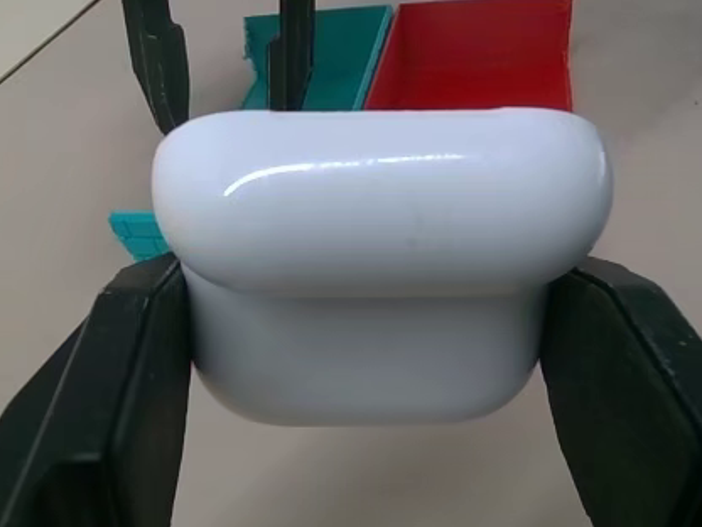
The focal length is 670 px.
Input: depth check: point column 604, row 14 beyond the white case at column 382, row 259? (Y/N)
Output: Y
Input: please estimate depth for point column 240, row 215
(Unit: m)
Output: ~0.070 m
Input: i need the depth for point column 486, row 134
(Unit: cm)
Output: ~7.4 cm
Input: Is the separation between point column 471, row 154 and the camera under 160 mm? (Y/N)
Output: Y
